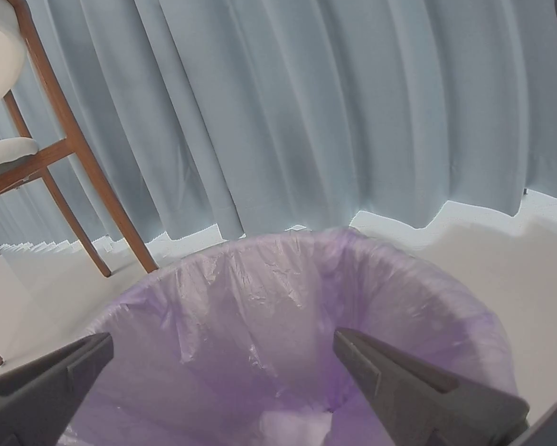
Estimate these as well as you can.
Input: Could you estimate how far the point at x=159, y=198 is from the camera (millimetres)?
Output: Maybe 613 millimetres.
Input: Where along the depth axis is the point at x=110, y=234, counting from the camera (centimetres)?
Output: Its depth is about 76.6 centimetres.
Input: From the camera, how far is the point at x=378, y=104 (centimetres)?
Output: Its depth is about 42.5 centimetres.
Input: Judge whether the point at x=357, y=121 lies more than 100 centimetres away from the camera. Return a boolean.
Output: false
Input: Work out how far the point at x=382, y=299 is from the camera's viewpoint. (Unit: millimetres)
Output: Looks like 135 millimetres.
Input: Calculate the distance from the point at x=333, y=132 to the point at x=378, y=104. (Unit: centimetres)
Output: 10.1 centimetres or so.
